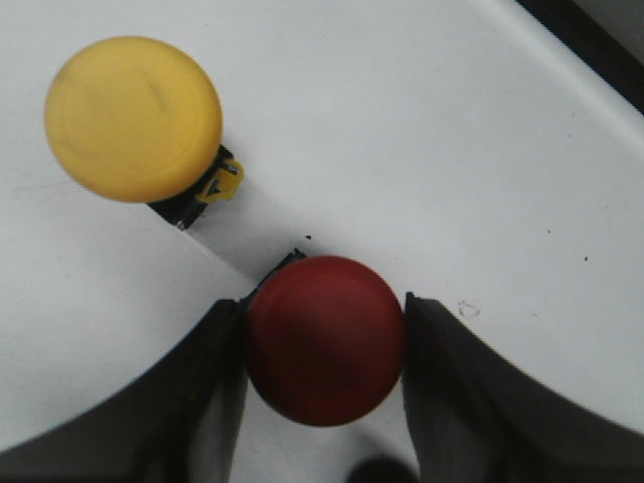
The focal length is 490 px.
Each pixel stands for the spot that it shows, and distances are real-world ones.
Going straight from point column 587, row 376 to point column 137, row 401 covers 7.6 inches.
Going straight from point column 484, row 45 to point column 131, row 38 covers 6.1 inches.
Going straight from point column 154, row 283 to point column 398, row 368 covers 4.1 inches.
From the viewpoint of this photo, point column 420, row 229 is 7.9 inches away.
The camera sees point column 587, row 376 at a depth of 8.1 inches.
